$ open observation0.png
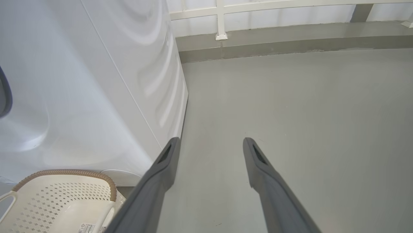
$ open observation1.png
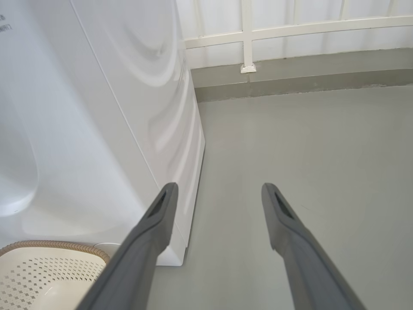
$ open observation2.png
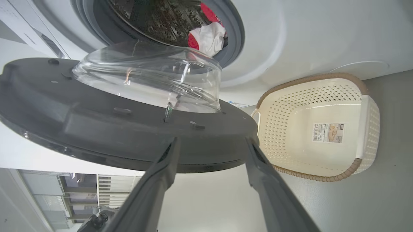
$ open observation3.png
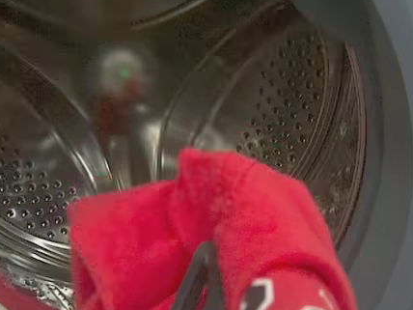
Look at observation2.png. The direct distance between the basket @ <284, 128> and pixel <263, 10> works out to 36.9 centimetres.
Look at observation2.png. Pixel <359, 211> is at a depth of 37.7 centimetres.
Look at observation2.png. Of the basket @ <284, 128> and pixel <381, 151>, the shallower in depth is pixel <381, 151>.
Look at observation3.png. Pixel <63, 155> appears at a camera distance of 54.7 centimetres.
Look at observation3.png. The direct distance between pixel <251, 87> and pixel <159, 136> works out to 11.6 centimetres.
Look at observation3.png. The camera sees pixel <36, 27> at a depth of 50.1 centimetres.
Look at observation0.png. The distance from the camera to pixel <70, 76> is 19.1 centimetres.
